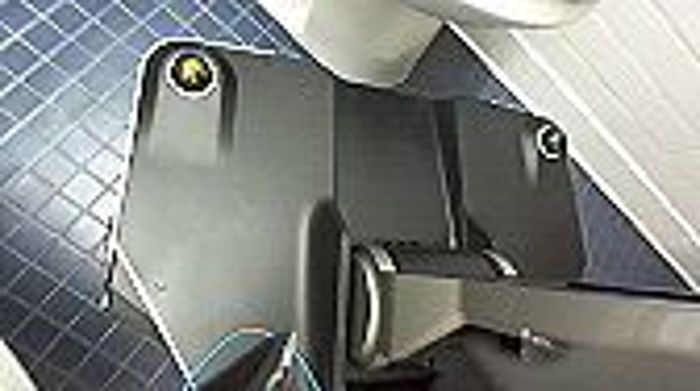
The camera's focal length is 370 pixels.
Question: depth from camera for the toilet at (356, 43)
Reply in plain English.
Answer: Roughly 29.4 inches from the viewpoint.

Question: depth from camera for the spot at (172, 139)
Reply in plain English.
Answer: Roughly 16.1 inches from the viewpoint.

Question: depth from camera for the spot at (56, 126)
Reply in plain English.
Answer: Roughly 24.8 inches from the viewpoint.

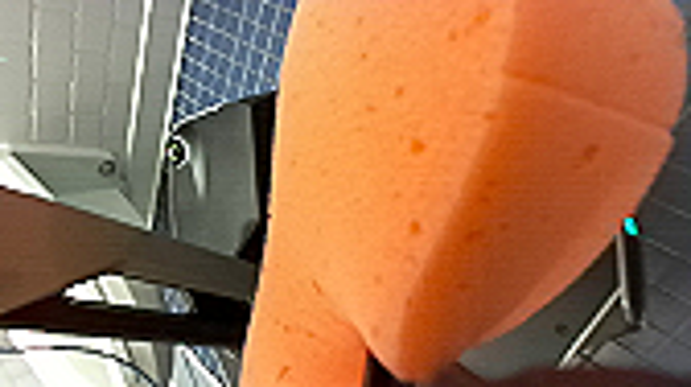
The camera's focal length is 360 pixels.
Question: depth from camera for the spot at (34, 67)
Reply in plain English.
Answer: Roughly 31.5 inches from the viewpoint.

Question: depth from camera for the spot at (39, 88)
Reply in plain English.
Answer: Roughly 32.6 inches from the viewpoint.

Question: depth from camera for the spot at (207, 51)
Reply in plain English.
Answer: Roughly 38.3 inches from the viewpoint.

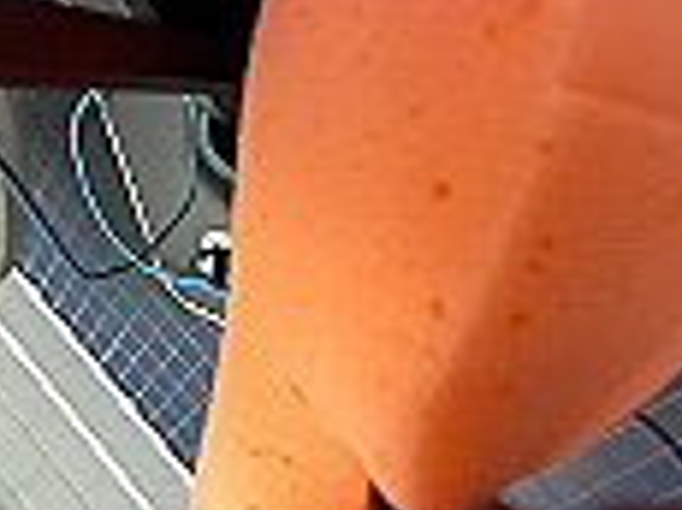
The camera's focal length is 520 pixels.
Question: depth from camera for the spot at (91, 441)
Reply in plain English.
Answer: Roughly 38.2 inches from the viewpoint.

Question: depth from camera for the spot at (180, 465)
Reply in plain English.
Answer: Roughly 41.2 inches from the viewpoint.

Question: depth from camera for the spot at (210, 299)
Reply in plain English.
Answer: Roughly 19.0 inches from the viewpoint.

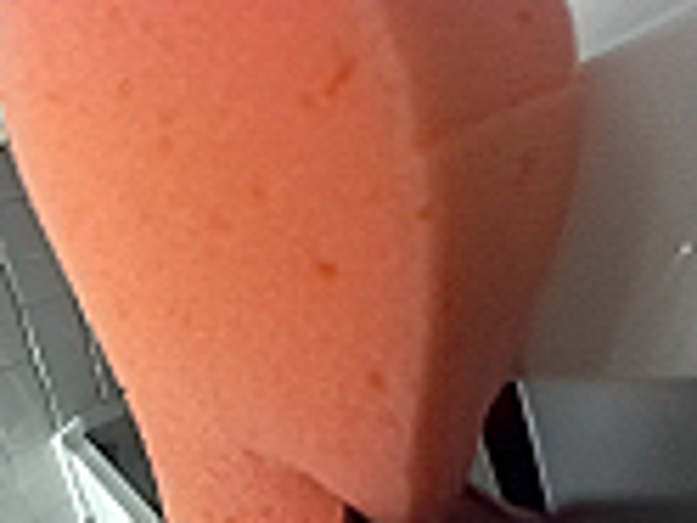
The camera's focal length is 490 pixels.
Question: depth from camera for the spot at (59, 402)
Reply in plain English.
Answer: Roughly 30.0 inches from the viewpoint.

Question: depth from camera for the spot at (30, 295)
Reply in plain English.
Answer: Roughly 26.5 inches from the viewpoint.

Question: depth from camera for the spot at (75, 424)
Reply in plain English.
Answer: Roughly 30.9 inches from the viewpoint.

